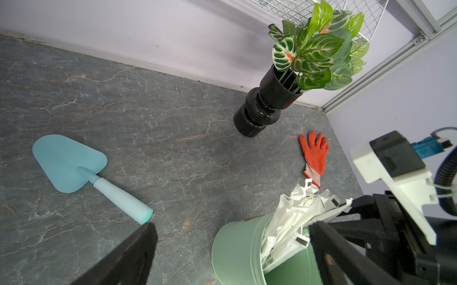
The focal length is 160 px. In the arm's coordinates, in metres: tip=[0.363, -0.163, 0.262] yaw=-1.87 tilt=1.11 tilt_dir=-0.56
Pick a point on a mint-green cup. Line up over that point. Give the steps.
Mint-green cup: at (237, 244)
Going straight down, the gripper lands at: (166, 245)
Gap right in the picture: about 0.084 m
Gap up in the picture: about -0.001 m
Picture right, in the arm's axes = (cos(yaw), sin(yaw)) = (cos(-1.87), sin(-1.87)) = (-0.295, -0.956)
Picture up, in the arm's axes = (-sin(yaw), cos(yaw)) = (0.956, -0.295)
Move = gap right * picture right + gap up * picture up = 0.084 * (-0.295, -0.956) + (-0.001) * (0.956, -0.295) = (-0.026, -0.080) m
New position = tip + move = (0.363, -0.163) + (-0.026, -0.080) = (0.337, -0.243) m
Distance to move = sqrt((-0.026)^2 + (-0.080)^2) = 0.084 m
Lined up before the move (within 0.02 m)? 0.084 >= 0.02, so no
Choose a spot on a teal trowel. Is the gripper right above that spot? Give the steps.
Teal trowel: at (70, 162)
Going straight down, the gripper lands at: (166, 245)
Gap right in the picture: about -0.173 m
Gap up in the picture: about 0.106 m
Picture right, in the arm's axes = (cos(yaw), sin(yaw)) = (cos(-1.87), sin(-1.87)) = (-0.295, -0.956)
Picture up, in the arm's axes = (-sin(yaw), cos(yaw)) = (0.956, -0.295)
Move = gap right * picture right + gap up * picture up = -0.173 * (-0.295, -0.956) + 0.106 * (0.956, -0.295) = (0.152, 0.134) m
New position = tip + move = (0.363, -0.163) + (0.152, 0.134) = (0.515, -0.029) m
Distance to move = sqrt(0.152^2 + 0.134^2) = 0.203 m
Lined up (within 0.02 m)? 0.203 >= 0.02, so no
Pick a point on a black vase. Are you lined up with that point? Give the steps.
Black vase: at (269, 98)
Going straight down, the gripper lands at: (166, 245)
Gap right in the picture: about 0.142 m
Gap up in the picture: about 0.257 m
Picture right, in the arm's axes = (cos(yaw), sin(yaw)) = (cos(-1.87), sin(-1.87)) = (-0.295, -0.956)
Picture up, in the arm's axes = (-sin(yaw), cos(yaw)) = (0.956, -0.295)
Move = gap right * picture right + gap up * picture up = 0.142 * (-0.295, -0.956) + 0.257 * (0.956, -0.295) = (0.204, -0.212) m
New position = tip + move = (0.363, -0.163) + (0.204, -0.212) = (0.567, -0.375) m
Distance to move = sqrt(0.204^2 + (-0.212)^2) = 0.294 m
Lined up (within 0.02 m)? 0.294 >= 0.02, so no
